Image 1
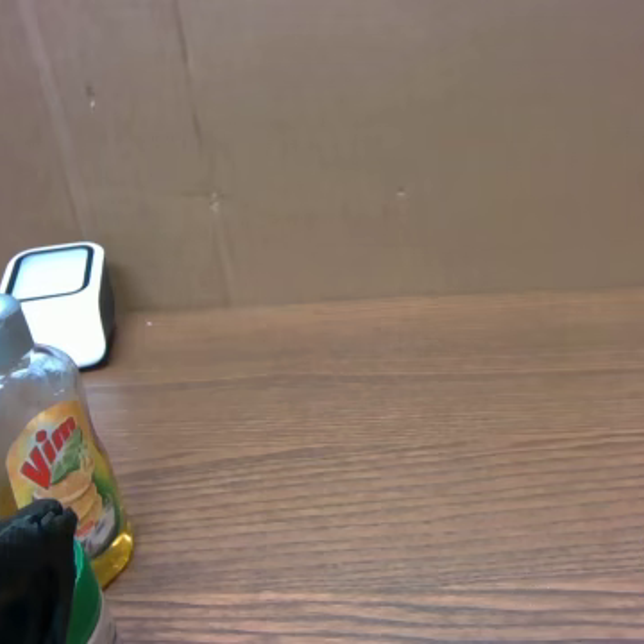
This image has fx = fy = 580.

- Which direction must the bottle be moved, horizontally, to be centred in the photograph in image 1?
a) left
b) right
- b
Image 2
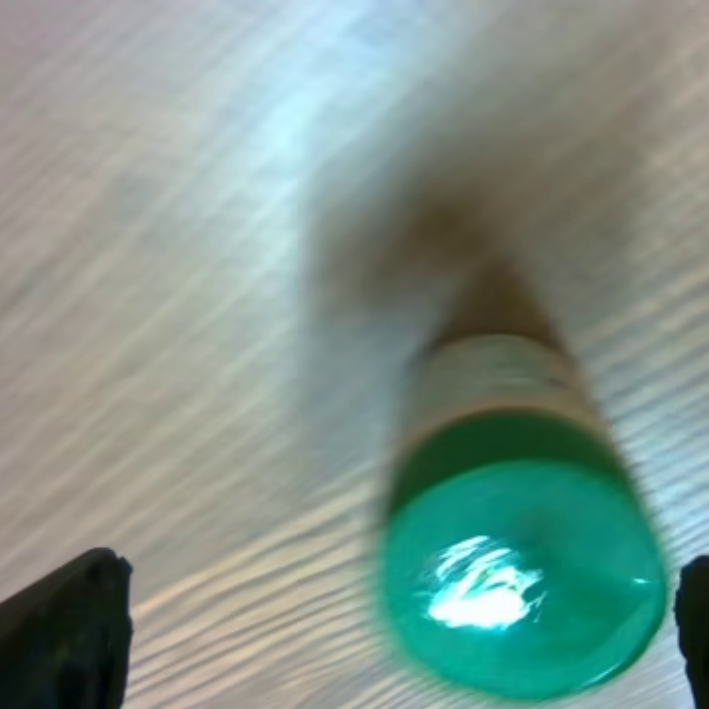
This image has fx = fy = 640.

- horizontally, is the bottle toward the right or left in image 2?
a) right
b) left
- a
